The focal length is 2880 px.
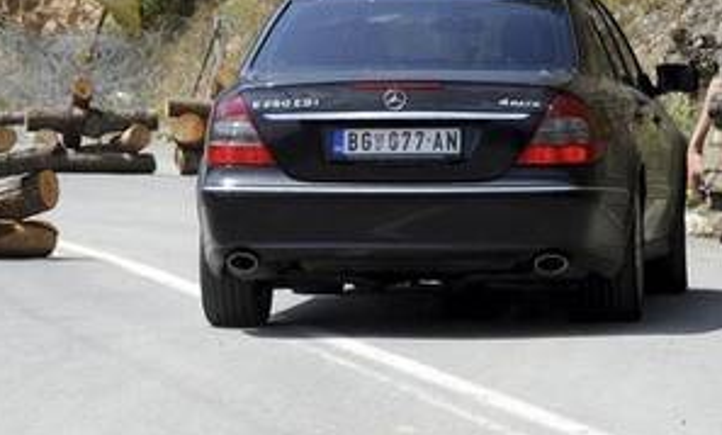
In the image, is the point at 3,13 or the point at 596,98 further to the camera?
the point at 3,13

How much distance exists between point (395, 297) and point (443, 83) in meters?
2.36

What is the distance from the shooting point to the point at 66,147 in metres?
27.6

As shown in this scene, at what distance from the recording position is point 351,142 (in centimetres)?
1260

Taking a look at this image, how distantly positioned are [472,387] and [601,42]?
10.1ft

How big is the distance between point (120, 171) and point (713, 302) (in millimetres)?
13422

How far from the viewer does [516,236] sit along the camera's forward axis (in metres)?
12.5

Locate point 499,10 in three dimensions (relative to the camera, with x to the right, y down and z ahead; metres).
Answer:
(0.65, -0.96, 13.45)

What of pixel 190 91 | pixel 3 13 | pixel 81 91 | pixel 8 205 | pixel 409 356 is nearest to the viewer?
pixel 409 356

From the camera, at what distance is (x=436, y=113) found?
1250cm

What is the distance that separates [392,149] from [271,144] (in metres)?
0.56

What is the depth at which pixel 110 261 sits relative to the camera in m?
17.1

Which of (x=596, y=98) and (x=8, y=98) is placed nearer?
(x=596, y=98)

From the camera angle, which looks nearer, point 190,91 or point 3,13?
point 190,91

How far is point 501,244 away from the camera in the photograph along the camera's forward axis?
1250 cm

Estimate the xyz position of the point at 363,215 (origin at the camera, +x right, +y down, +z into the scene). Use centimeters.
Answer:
(1, -1, 1255)

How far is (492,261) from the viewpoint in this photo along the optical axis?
12.6 metres

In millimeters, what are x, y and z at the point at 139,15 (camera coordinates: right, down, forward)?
(-3291, -3002, 42759)

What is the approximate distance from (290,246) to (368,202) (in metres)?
0.40

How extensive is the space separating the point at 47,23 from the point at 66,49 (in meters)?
1.34

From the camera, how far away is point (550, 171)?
12543 millimetres

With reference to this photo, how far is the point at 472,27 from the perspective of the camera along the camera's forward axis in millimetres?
13338

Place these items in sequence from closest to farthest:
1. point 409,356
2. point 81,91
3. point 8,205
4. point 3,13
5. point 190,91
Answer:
point 409,356, point 8,205, point 81,91, point 190,91, point 3,13
